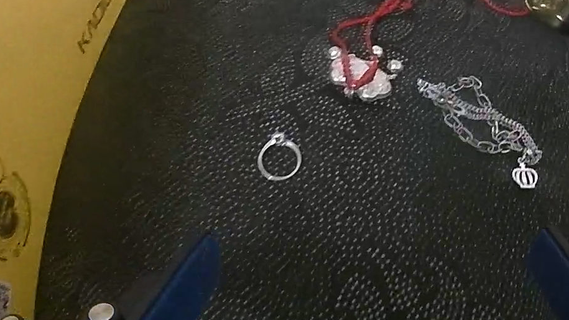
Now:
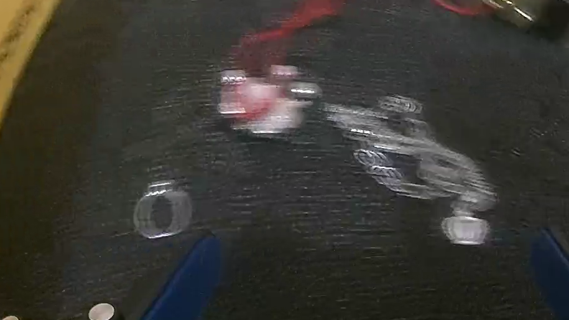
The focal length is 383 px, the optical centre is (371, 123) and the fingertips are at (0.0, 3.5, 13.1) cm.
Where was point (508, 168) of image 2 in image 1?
[554, 137]
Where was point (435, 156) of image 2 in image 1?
[502, 123]
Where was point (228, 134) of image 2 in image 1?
[333, 98]
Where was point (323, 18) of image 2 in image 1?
[398, 10]
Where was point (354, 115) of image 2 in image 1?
[436, 88]
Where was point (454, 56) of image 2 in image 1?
[506, 48]
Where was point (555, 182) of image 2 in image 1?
out of view
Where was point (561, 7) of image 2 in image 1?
out of view
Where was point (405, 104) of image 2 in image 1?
[474, 83]
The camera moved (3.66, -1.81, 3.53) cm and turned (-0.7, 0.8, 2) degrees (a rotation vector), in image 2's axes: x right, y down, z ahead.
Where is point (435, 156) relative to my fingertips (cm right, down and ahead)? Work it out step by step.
In image 1: (502, 123)
Lens distortion: too large to triangulate
Depth ≈ 15.4 cm
Right of the camera = (x − centre x) × depth / focal length = (435 − 371) × 15.4 / 383 = 2.6 cm
Down from the camera = (y − centre y) × depth / focal length = (156 − 123) × 15.4 / 383 = 1.3 cm
From the fingertips = (right, down, depth) − fingertips = (2.6, 1.3, 15.4) − (0.0, 3.5, 13.1) = (2.6, -2.2, 2.3) cm
Is that point where the fingertips would close? no
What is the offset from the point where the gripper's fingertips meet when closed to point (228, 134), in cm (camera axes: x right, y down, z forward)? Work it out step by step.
In image 1: (333, 98)
Lens distortion: small
Without the rotation = (333, 98) rotated by (0.7, -0.8, -2) degrees = (327, 95)
Parallax in x = 327 − 228 = 99 px
Pixels from centre = 327 − 371 = -44 px
Depth = (focal length × move right − pixels from centre × move ahead) / parallax = (383 × 3.66 − (-44) × 3.53) / 99 = (1401.78 − (-155.32)) / 99 = 1557.1 / 99 = 15.7 cm
Right of the camera ≈ -6.2 cm
Down from the camera ≈ 0.5 cm
From the fingertips = (right, down, depth) − fingertips = (-6.2, 0.5, 15.7) − (0.0, 3.5, 13.1) = (-6.2, -3.0, 2.6) cm
Is that point where the fingertips would close? no
